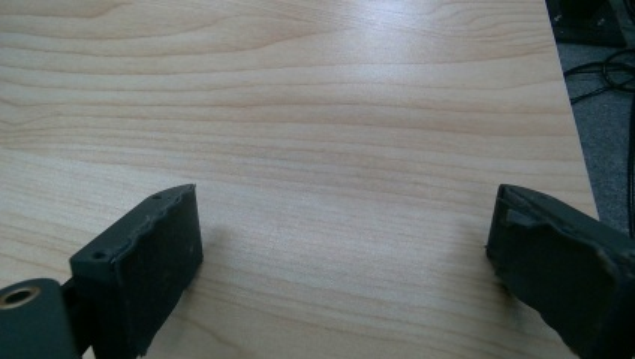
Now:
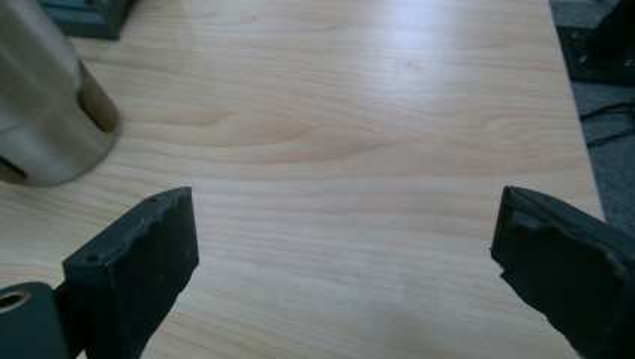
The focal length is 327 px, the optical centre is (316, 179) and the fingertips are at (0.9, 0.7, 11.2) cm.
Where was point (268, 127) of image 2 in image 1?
[170, 18]
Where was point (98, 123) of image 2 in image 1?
out of view
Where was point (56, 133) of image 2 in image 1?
out of view
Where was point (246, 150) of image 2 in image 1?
[139, 42]
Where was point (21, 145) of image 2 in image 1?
out of view
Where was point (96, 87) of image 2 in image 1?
out of view
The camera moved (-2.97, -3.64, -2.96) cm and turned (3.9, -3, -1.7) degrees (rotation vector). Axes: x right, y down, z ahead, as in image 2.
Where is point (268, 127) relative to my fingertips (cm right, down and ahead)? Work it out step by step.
Same point in image 1: (170, 18)
Lens distortion: small
Without the rotation = (170, 18) rotated by (-3.9, 3, 1.7) degrees = (198, 44)
Parallax in y = 44 − 127 = -83 px
Pixels from centre = 44 − 179 = -135 px
Depth = (focal length × move down − pixels from centre × move ahead) ÷ parallax = (327 × (-3.64) − (-135) × (-2.96)) ÷ (-83) = (-1190.28 − 399.6) ÷ (-83) = -1589.88 ÷ (-83) = 19.2 cm
Right of the camera = (x − centre x) × depth ÷ focal length = (268 − 316) × 19.2 ÷ 327 = -2.8 cm
Down from the camera = (y − centre y) × depth ÷ focal length = (127 − 179) × 19.2 ÷ 327 = -3.1 cm
From the fingertips = (right, down, depth) − fingertips = (-2.8, -3.1, 19.2) − (0.9, 0.7, 11.2) = (-3.7, -3.8, 8.0) cm
If I closed now, would that point be between the fingertips? no
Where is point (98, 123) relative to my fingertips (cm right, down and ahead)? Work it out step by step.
Same point in image 1: out of view, so can't triangulate
Depth ≈ 16.9 cm
Right of the camera = (x − centre x) × depth ÷ focal length = (98 − 316) × 16.9 ÷ 327 = -11.3 cm
Down from the camera = (y − centre y) × depth ÷ focal length = (123 − 179) × 16.9 ÷ 327 = -2.9 cm
From the fingertips = (right, down, depth) − fingertips = (-11.3, -2.9, 16.9) − (0.9, 0.7, 11.2) = (-12.2, -3.6, 5.7) cm
If I closed now, would that point be between the fingertips? no
